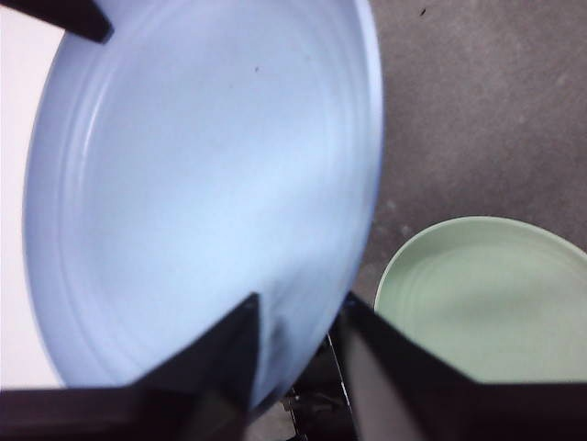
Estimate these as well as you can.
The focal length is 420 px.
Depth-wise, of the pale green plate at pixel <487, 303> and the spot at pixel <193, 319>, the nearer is the spot at pixel <193, 319>.
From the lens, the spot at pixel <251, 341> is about 108 millimetres away.
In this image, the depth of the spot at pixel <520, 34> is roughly 279 millimetres.
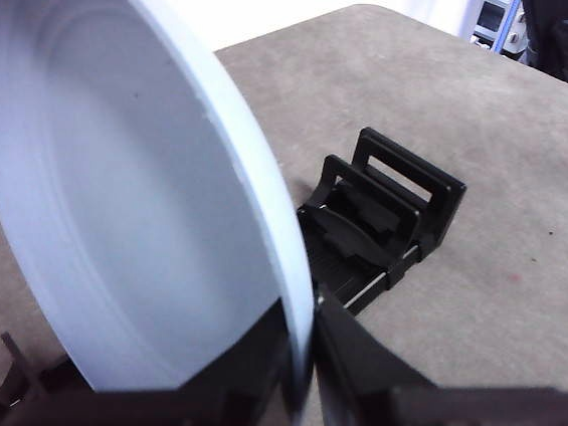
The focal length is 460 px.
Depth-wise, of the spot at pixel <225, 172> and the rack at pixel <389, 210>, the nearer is the spot at pixel <225, 172>.
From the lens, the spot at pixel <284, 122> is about 592 millimetres away.
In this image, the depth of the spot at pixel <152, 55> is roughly 134 millimetres.
